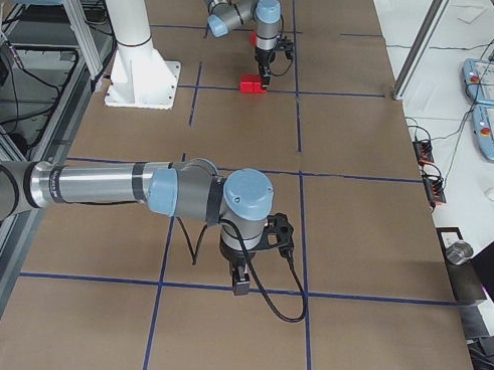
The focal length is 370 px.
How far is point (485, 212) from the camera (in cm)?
127.2
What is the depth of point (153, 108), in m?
1.406
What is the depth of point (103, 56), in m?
1.419
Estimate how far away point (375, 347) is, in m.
0.930
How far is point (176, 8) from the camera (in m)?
1.795
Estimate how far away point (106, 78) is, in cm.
146.0
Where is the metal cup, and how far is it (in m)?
(458, 253), 1.085 m
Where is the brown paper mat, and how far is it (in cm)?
(145, 323), 96.5 cm
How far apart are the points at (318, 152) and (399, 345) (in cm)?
63.7
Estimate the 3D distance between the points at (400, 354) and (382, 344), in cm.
4.5
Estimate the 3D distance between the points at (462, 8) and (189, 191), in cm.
215.9
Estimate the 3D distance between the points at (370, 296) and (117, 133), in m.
0.986
